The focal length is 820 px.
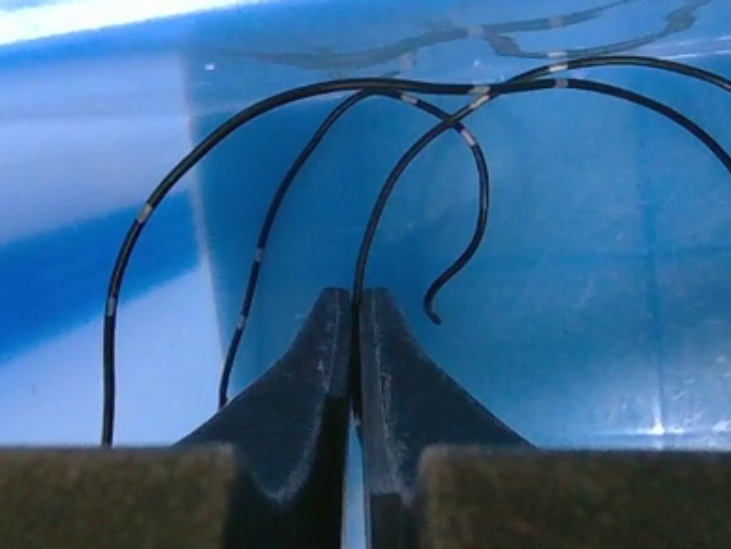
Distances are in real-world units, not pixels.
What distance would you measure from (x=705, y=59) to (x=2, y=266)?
4.43 inches

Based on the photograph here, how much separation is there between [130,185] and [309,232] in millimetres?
36

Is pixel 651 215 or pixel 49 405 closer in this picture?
pixel 49 405

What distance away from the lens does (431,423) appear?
86 mm

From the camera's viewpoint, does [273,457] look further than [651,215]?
No

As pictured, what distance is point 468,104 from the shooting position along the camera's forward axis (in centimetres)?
14.3

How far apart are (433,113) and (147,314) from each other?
61mm

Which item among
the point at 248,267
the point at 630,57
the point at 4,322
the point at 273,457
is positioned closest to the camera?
the point at 273,457

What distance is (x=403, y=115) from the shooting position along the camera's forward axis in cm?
14.6

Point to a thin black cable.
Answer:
[617,93]

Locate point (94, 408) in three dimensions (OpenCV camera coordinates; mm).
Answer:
(-41, 20, 126)

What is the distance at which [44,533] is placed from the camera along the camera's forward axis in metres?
0.03

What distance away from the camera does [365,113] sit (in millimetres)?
147

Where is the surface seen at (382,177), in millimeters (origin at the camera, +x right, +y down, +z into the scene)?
(3, -18, 149)

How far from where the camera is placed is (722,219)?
13.9 centimetres

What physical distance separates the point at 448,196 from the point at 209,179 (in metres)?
0.05

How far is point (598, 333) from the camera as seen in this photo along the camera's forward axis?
14.8 centimetres

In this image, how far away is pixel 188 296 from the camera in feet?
0.50
